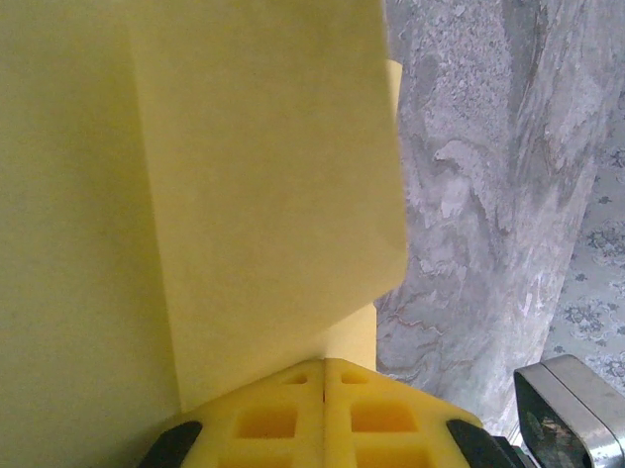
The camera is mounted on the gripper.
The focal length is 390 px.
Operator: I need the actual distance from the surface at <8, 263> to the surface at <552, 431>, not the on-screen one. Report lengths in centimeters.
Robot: 16.3 cm.
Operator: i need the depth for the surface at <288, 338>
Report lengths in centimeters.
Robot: 8.0 cm.
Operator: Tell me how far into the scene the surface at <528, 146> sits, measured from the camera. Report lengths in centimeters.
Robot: 19.7 cm.
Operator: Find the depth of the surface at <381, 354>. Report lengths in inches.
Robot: 4.9 in.
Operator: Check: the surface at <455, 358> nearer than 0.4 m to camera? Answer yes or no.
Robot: Yes.
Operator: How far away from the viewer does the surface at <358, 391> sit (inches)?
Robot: 2.9 in.
